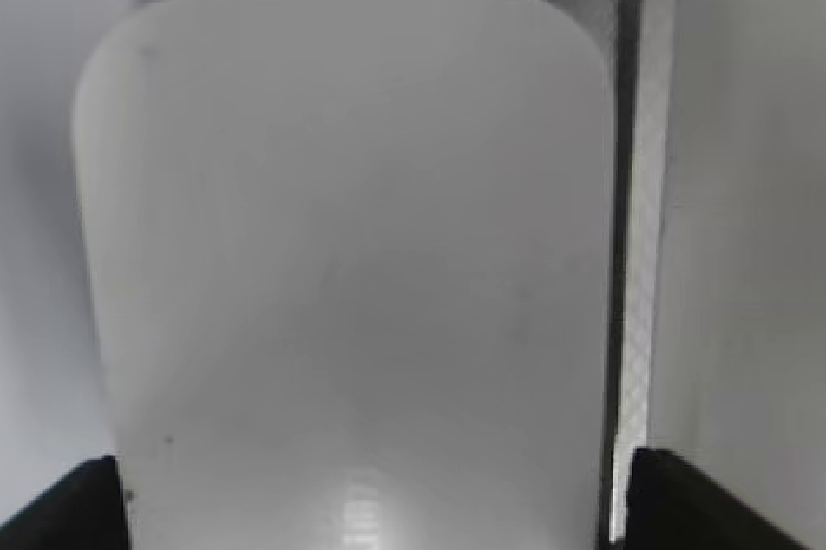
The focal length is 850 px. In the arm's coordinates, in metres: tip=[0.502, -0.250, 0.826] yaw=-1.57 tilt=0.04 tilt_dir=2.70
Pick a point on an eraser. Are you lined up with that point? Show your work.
Eraser: pixel (370, 504)
Spot straight below the gripper: (374, 511)
Offset right in the picture ≈ -0.001 m
Offset up in the picture ≈ 0.005 m
Picture right, in the arm's axes = (cos(yaw), sin(yaw)) = (cos(-1.57), sin(-1.57)) = (0.001, -1.000)
Picture up, in the arm's axes = (-sin(yaw), cos(yaw)) = (1.000, 0.001)
Move = offset right × picture right + offset up × picture up = -0.001 × (0.001, -1.000) + 0.005 × (1.000, 0.001) = (0.005, 0.001) m
New position = tip + move = (0.502, -0.250) + (0.005, 0.001) = (0.507, -0.249) m
Distance to move = √(0.005² + 0.001²) = 0.005 m
Lined up (within 0.02 m)? 0.005 < 0.02, so yes
